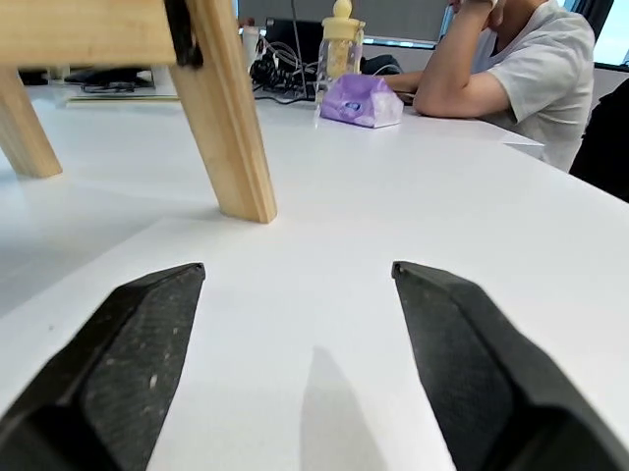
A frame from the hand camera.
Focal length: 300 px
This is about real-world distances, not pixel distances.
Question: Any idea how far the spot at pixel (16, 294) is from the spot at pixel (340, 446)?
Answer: ~15.6 centimetres

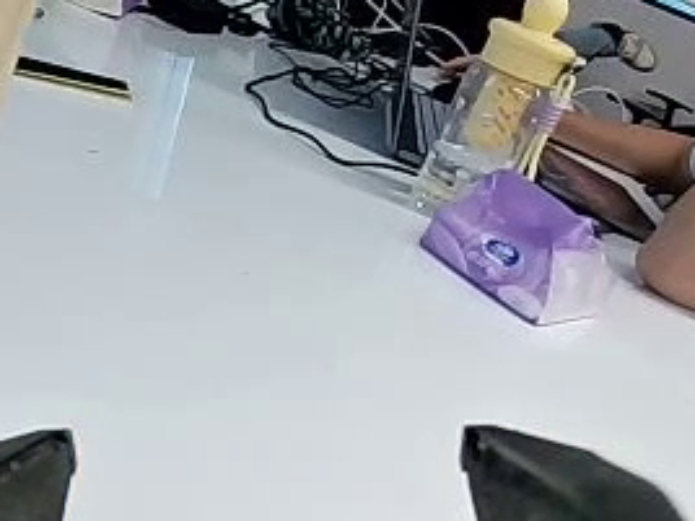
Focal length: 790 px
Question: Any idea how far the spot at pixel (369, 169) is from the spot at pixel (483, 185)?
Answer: ~17.5 centimetres

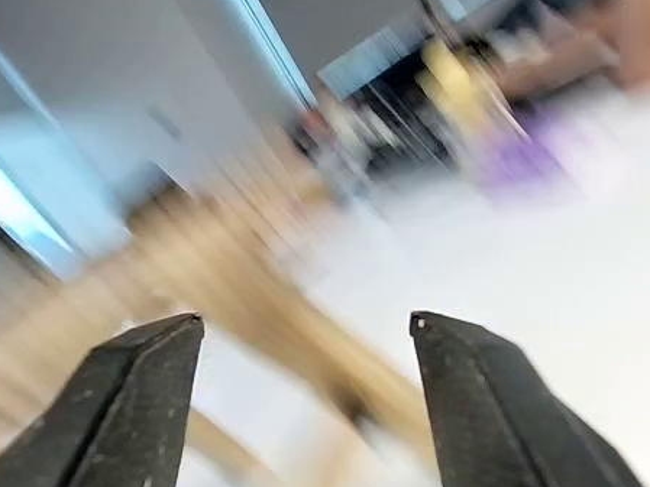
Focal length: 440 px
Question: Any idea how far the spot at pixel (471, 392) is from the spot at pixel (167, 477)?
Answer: ~5.7 centimetres

